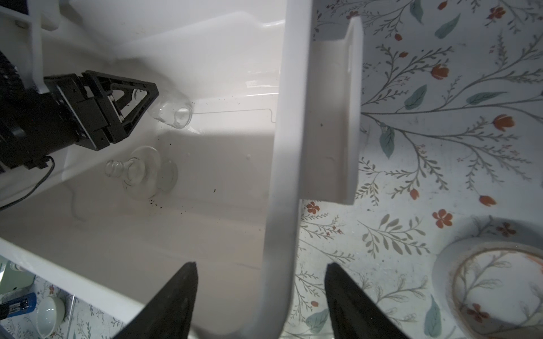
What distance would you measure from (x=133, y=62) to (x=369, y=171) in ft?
1.090

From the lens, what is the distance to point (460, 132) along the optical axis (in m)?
0.196

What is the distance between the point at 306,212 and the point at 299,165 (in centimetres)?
17.4

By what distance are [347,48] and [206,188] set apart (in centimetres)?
25.5

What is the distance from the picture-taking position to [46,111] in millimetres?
174

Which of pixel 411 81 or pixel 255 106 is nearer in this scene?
pixel 411 81

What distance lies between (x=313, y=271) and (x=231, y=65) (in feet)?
0.847

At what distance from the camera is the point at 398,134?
21.6 centimetres

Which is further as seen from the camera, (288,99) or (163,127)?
(163,127)

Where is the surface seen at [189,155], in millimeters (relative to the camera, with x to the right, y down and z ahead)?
(-122, -15, 323)

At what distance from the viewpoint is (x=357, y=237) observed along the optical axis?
217 mm

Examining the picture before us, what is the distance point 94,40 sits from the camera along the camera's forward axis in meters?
0.229

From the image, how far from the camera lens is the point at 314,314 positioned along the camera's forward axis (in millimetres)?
221

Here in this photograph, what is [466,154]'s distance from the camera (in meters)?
0.192

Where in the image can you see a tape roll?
(493, 281)

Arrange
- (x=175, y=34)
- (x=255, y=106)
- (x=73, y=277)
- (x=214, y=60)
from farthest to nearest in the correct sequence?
(x=255, y=106) → (x=214, y=60) → (x=175, y=34) → (x=73, y=277)

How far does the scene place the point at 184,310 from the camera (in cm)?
7.7

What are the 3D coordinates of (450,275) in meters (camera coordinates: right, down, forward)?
(0.166, 0.091, 0.166)
